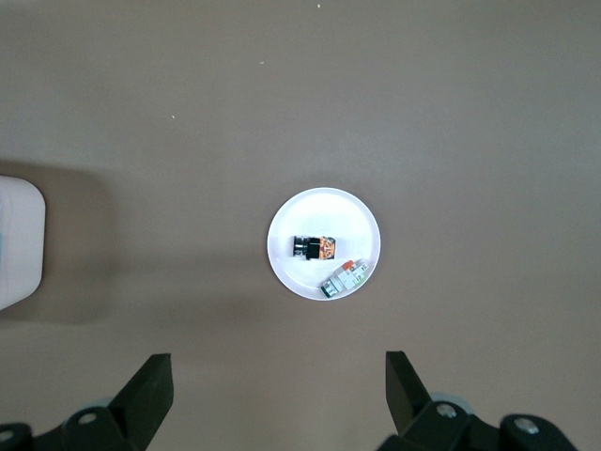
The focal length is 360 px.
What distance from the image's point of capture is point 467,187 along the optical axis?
0.606 m

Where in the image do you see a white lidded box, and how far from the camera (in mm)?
(18, 244), 505 mm

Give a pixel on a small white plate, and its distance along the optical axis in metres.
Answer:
(324, 211), 0.600 metres

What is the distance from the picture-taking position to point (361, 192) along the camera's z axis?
1.977 ft

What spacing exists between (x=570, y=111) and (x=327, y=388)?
2.040 feet

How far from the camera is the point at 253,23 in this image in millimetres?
578

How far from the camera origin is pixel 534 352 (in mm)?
629

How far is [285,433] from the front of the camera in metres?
0.625

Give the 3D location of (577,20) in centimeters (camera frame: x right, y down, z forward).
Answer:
(45.1, -33.9, 59.2)

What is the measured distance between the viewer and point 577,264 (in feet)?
2.035

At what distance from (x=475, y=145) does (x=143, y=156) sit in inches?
21.56

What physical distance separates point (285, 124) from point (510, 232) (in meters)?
0.419

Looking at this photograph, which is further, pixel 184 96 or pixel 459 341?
pixel 459 341

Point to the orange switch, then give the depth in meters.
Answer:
(312, 249), 0.576 meters

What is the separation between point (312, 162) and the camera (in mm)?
597

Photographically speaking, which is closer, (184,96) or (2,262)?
(2,262)

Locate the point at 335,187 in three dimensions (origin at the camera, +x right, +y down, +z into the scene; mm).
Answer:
(55, -65, 602)

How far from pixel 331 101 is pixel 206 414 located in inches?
22.40

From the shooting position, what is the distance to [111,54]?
22.64 inches

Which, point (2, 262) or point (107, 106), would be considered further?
point (107, 106)
